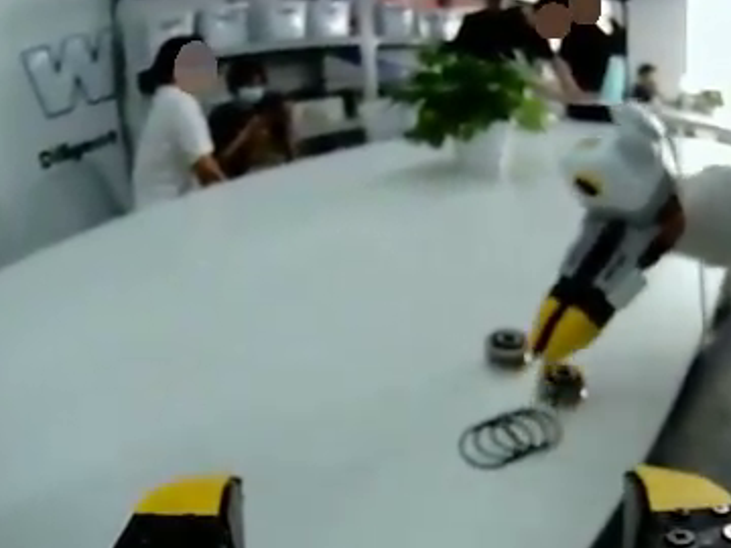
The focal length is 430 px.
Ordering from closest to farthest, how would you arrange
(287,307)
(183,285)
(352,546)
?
(352,546)
(287,307)
(183,285)

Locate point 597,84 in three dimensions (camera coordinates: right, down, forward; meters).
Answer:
(1.168, -0.997, 1.838)

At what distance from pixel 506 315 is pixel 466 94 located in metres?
0.60

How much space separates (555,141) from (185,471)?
56.75 inches

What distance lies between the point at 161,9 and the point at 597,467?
2.92 meters

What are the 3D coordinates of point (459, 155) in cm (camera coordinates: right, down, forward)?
(22.4, -28.9, 99.9)

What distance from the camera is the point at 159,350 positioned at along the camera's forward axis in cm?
44.9

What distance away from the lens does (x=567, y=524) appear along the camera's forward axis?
21.4 cm

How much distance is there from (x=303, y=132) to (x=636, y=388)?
99.87 inches

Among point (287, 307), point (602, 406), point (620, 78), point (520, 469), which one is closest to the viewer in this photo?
point (520, 469)

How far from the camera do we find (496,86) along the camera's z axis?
2.716 feet

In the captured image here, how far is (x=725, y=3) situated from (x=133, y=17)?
5366 millimetres

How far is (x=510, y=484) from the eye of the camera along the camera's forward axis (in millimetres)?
253

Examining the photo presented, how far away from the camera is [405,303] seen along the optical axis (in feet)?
1.58

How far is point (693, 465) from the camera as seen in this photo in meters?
0.23

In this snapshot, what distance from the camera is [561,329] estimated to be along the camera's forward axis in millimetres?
290

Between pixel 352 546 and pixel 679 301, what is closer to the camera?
pixel 352 546

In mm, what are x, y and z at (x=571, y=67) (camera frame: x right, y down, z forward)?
(1090, -1141, 1970)

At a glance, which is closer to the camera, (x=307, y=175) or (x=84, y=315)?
(x=84, y=315)

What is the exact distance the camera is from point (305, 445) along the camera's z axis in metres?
0.31

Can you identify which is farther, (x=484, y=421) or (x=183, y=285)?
(x=183, y=285)

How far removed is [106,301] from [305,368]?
15.42 inches

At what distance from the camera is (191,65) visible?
1312 millimetres
